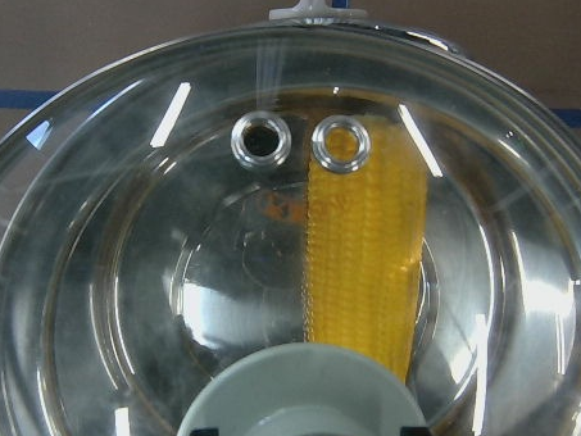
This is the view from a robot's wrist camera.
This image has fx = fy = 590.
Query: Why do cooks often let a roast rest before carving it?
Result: Resting helps the meat hold on to more of its juices when it is cut.
Query: Is it the spot at pixel (222, 434) or the corn at (359, 254) that's farther from the camera?
Result: corn at (359, 254)
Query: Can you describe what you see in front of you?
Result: I see a round, clear glass lid with a pale knob and two shiny metal rings, seen from above. Through the glass, there is a yellow piece of corn in a shiny round container. Bright reflections streak across the glass, and a brown surface with blue stripes shows behind it.
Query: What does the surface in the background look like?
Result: It is a brown surface with blue stripes on it.
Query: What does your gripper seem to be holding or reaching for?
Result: Seemingly the pale, round knob.
Query: If you stretched a string from the spot at pixel (154, 5) straight to the corn at (359, 254), how long would it be? Give it in cm. Digits only.
Result: 17.6
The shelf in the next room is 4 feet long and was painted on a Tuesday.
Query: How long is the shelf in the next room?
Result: 4 feet
